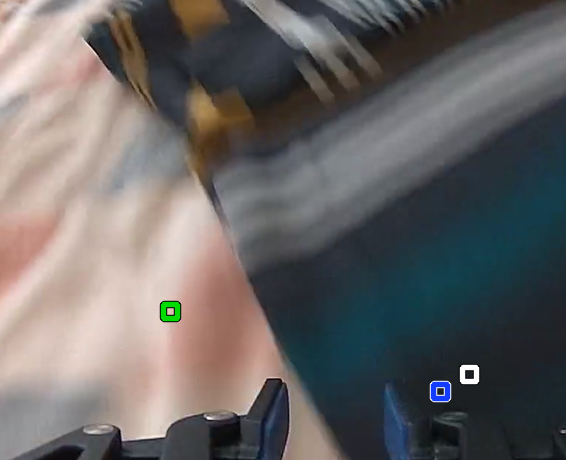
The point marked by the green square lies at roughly 25.3 cm from the camera.
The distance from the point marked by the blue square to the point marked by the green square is 12.8 cm.
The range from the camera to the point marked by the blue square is 18.7 cm.
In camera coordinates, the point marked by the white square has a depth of 18.6 cm.
